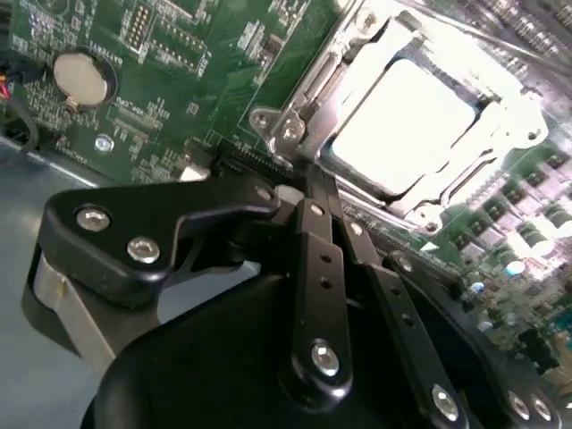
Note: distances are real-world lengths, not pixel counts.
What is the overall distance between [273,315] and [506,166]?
5.01 inches

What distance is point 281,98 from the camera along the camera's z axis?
0.456 feet

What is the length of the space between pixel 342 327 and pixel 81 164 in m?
0.14

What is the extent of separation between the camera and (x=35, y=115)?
149mm

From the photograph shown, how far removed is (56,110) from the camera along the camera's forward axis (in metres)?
0.15

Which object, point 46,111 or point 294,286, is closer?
point 294,286

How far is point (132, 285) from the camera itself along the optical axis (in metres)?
0.07

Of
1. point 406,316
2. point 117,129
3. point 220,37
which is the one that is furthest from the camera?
point 117,129

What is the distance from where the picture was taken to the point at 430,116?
130 millimetres

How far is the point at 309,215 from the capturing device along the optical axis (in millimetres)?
111

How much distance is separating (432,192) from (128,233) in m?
0.12

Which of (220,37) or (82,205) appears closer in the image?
(82,205)

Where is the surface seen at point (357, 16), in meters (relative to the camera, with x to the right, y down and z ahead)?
(0.024, -0.065, 0.117)

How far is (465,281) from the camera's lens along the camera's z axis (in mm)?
182

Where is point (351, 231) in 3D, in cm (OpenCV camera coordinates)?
(2.3, 0.6, 12.0)

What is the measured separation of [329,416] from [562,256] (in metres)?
0.17

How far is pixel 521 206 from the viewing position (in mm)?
152

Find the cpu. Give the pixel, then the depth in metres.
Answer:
[402, 125], 0.133 metres
